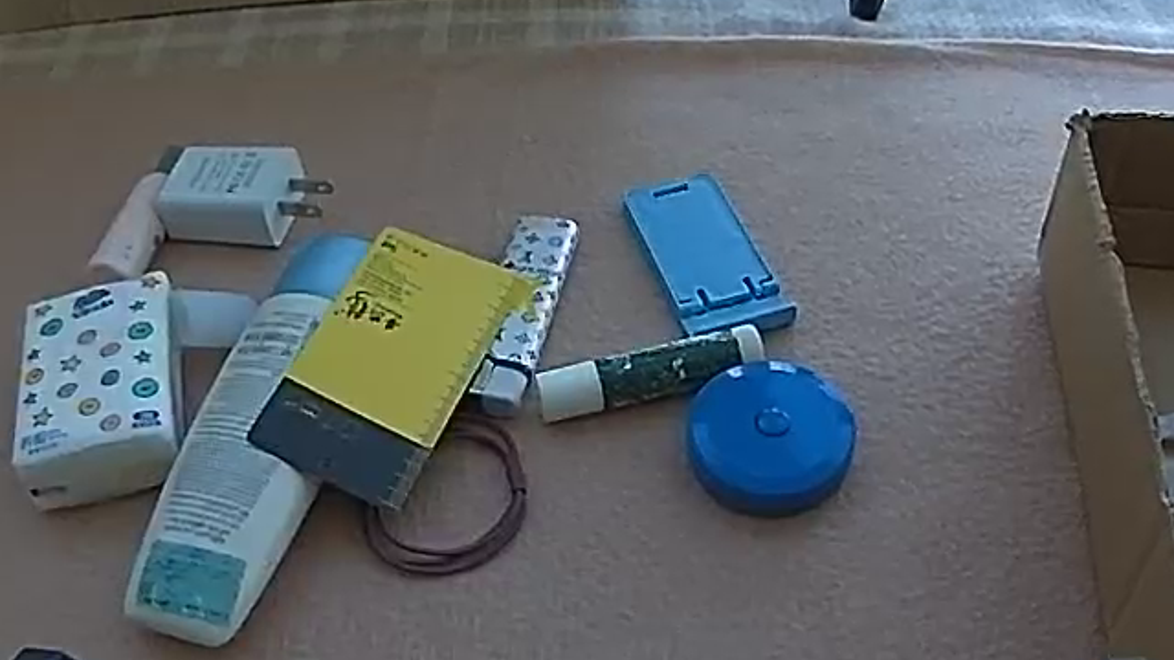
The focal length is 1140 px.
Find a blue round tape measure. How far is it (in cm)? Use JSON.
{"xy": [773, 440], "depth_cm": 32.2}
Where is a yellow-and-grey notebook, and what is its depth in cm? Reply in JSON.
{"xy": [382, 362], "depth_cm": 33.9}
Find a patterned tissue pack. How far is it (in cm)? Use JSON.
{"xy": [96, 387], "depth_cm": 33.1}
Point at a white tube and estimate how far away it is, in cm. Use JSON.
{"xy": [226, 466], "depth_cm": 31.3}
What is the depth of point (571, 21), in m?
0.499
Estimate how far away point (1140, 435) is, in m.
0.260
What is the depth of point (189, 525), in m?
0.302
